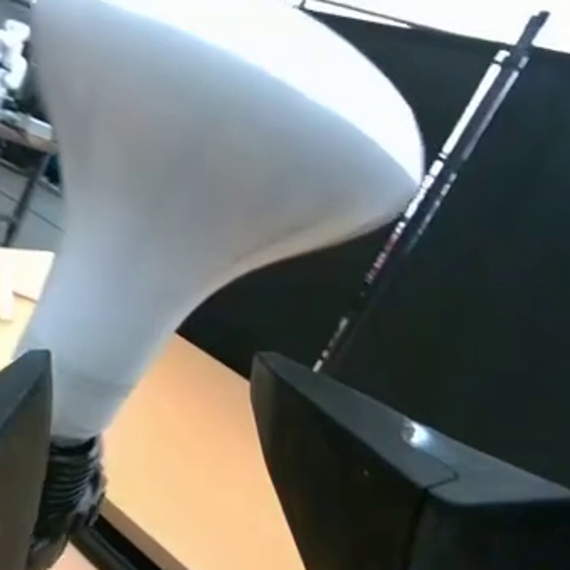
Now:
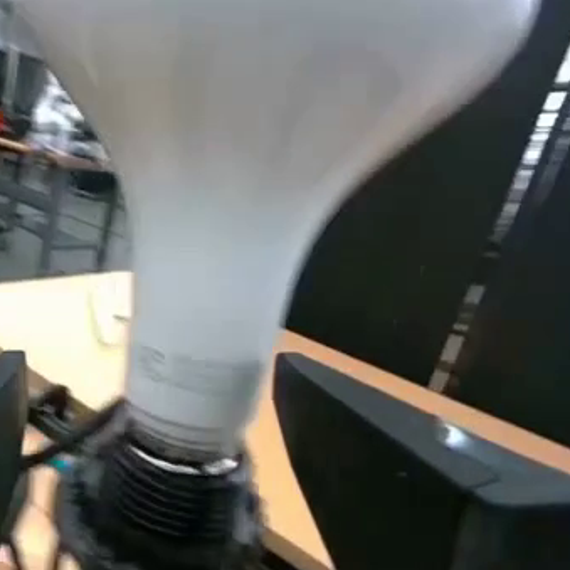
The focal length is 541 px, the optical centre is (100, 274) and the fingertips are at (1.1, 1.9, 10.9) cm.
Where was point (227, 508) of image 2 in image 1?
[80, 484]
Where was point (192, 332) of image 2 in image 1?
[88, 344]
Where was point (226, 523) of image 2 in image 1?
[76, 496]
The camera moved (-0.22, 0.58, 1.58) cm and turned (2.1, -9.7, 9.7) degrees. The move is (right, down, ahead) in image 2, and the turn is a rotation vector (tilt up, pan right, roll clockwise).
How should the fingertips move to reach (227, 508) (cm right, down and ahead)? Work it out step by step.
In image 1: (80, 484)
Lens distortion: small, but the parallax is too slight for a reliable depth
Estimated depth ≈ 11.4 cm
Right of the camera = (x - centre x) · depth / focal length = (227 - 100) · 11.4 / 541 = 2.7 cm
Down from the camera = (y - centre y) · depth / focal length = (508 - 274) · 11.4 / 541 = 4.9 cm
Offset = (right, down, depth) - fingertips = (2.7, 4.9, 11.4) - (1.1, 1.9, 10.9) = (1.6, 3.0, 0.5) cm
Between the fingers? no
